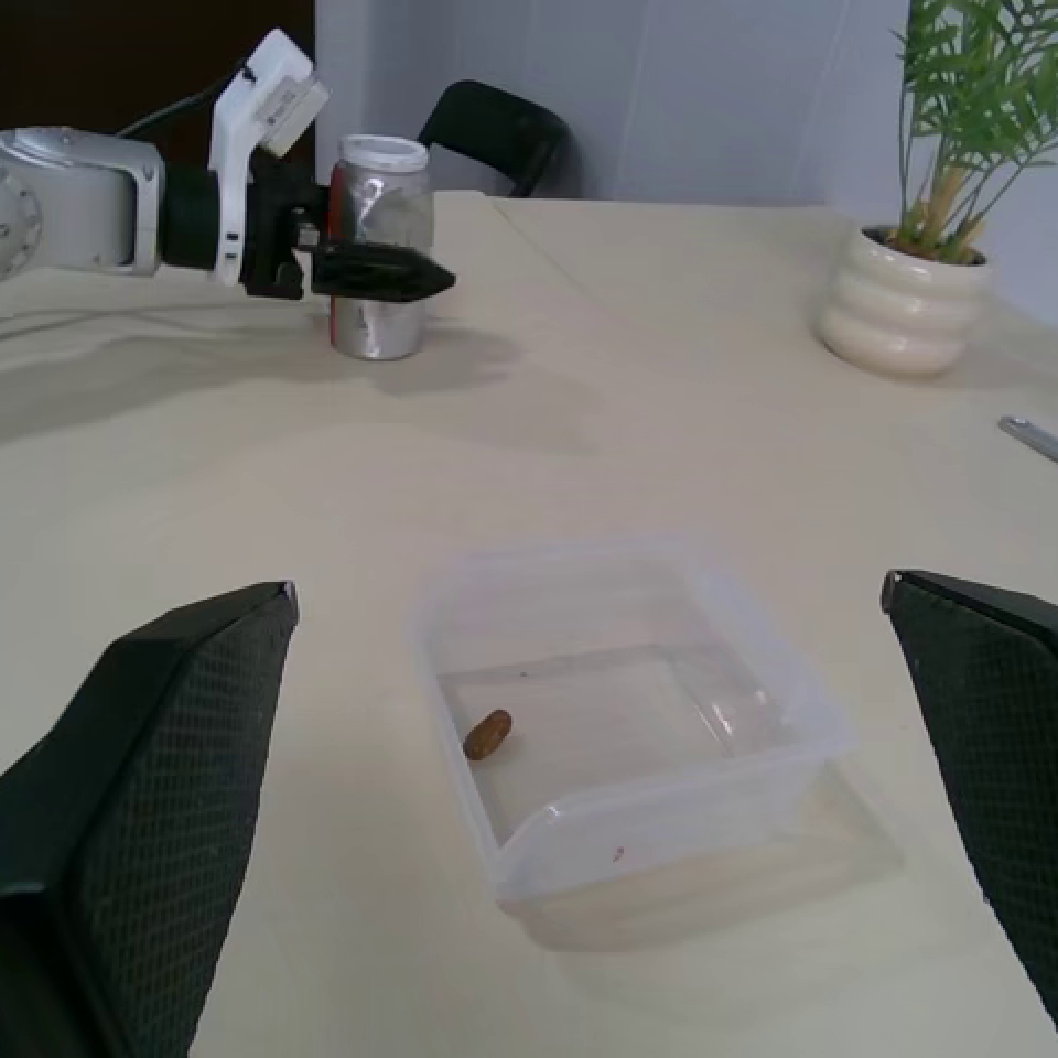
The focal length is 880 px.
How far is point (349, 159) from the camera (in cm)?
43.7
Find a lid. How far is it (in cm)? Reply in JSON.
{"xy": [373, 153], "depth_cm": 43.9}
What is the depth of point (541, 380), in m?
0.51
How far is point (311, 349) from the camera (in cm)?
49.0
